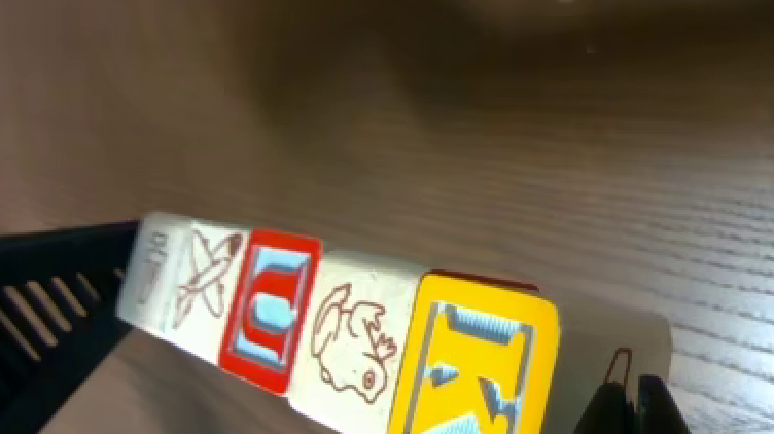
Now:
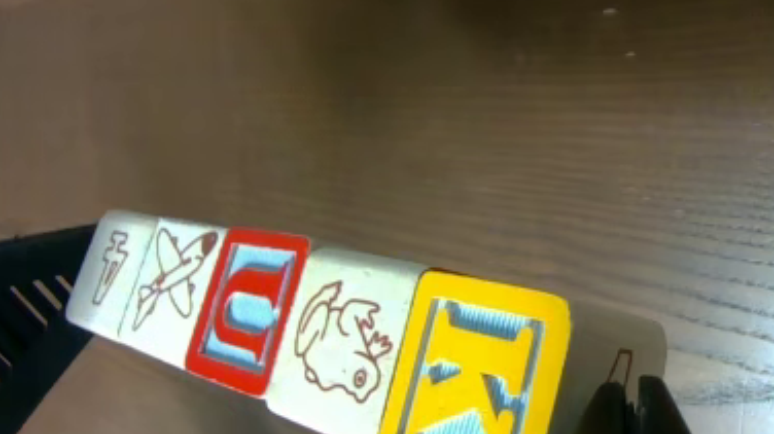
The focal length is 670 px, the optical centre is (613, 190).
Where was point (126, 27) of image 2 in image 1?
out of view
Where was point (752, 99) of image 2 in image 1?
[724, 105]
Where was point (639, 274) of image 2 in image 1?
[597, 292]
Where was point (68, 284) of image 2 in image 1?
moved
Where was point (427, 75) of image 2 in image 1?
[367, 61]
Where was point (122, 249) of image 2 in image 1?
moved
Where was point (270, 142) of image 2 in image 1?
[202, 128]
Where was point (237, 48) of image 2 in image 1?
[164, 23]
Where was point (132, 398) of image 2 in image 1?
hidden
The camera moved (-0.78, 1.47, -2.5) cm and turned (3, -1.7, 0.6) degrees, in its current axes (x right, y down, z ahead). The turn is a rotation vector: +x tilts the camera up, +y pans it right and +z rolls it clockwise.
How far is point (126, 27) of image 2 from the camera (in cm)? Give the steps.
Match in image 1: out of view, so can't triangulate
Estimated depth ≈ 42.6 cm
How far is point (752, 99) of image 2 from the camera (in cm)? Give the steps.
Match in image 1: (724, 105)
Lens distortion: small
Without the rotation = (724, 105) rotated by (-3, 1.7, -0.6) degrees = (743, 139)
Parallax in y = 139 - 99 = 40 px
Pixels from centre = 139 - 190 = -51 px
Depth = (focal length × move down - pixels from centre × move ahead) / parallax = (670 × 1.47 - (-51) × (-2.5)) / 40 = (984.9 - 127.5) / 40 = 857.4 / 40 = 21.4 cm
